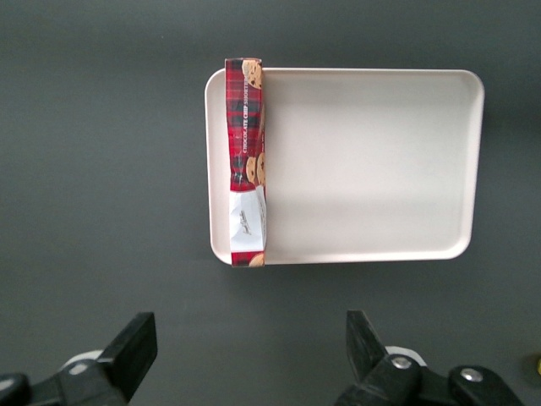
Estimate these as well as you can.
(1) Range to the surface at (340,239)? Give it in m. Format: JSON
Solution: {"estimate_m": 0.448}
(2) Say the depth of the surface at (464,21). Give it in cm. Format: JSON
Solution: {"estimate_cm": 40.6}
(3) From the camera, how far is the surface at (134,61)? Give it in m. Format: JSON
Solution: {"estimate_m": 0.396}
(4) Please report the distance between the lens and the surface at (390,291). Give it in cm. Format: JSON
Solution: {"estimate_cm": 46.8}
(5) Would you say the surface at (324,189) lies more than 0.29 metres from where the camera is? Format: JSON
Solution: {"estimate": true}
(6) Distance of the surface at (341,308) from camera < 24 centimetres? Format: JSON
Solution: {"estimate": false}
